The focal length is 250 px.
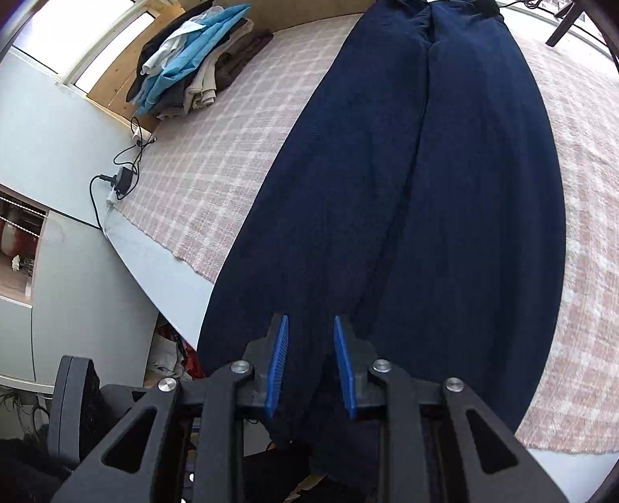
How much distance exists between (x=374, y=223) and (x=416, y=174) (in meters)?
0.06

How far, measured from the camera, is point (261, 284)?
0.20 metres

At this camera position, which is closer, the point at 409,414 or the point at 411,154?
the point at 409,414

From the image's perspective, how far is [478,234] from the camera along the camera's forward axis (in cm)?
14.9

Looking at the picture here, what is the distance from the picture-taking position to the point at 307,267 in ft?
0.63

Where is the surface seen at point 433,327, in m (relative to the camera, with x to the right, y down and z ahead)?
(0.085, 0.051, 0.146)

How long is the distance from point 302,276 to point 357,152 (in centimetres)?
11.8

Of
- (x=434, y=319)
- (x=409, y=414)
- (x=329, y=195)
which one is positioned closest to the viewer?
(x=409, y=414)

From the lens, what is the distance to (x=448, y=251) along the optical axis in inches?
6.12

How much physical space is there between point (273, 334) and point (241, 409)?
39mm

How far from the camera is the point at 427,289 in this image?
0.15 meters

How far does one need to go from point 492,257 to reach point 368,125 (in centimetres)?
15.9

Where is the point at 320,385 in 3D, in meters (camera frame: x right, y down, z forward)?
(0.008, 0.102, 0.166)

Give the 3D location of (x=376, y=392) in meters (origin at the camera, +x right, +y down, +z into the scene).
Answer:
(0.022, 0.045, 0.068)

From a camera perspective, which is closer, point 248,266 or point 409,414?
point 409,414

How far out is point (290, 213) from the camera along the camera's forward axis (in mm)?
210

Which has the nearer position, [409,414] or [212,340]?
[409,414]

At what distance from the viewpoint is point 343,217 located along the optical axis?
193 millimetres

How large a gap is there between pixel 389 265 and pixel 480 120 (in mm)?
172

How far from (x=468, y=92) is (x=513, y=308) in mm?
215

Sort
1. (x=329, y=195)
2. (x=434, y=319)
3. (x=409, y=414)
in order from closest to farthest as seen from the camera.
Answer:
1. (x=409, y=414)
2. (x=434, y=319)
3. (x=329, y=195)

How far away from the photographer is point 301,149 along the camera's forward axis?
0.22 m

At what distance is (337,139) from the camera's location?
214mm
